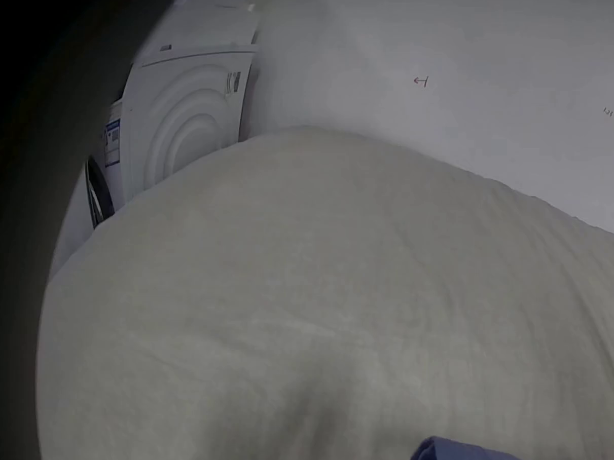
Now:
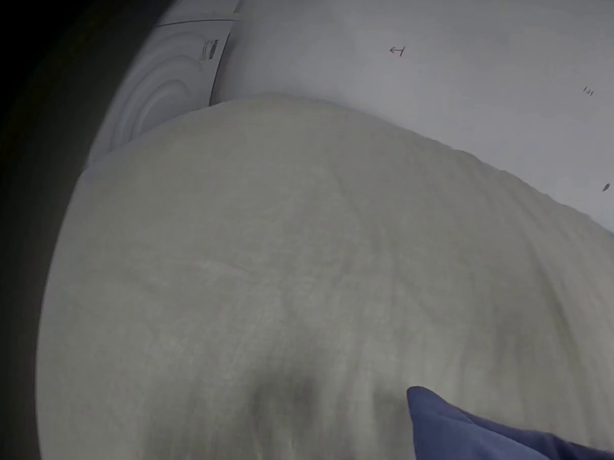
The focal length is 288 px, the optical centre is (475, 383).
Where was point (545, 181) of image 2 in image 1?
[573, 204]
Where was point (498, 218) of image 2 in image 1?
[540, 256]
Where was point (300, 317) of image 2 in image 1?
[395, 377]
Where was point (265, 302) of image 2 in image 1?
[361, 363]
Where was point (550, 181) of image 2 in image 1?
[578, 204]
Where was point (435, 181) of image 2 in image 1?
[479, 222]
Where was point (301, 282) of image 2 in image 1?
[389, 343]
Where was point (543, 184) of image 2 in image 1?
[571, 207]
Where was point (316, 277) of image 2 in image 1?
[400, 338]
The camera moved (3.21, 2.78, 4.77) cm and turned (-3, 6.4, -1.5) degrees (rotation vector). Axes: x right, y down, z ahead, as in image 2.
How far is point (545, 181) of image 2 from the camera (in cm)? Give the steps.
Match in image 1: (573, 204)
Lens distortion: too large to triangulate
Depth ≈ 95.0 cm
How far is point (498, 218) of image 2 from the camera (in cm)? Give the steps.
Match in image 1: (540, 256)
Lens distortion: too large to triangulate
Depth ≈ 45.6 cm
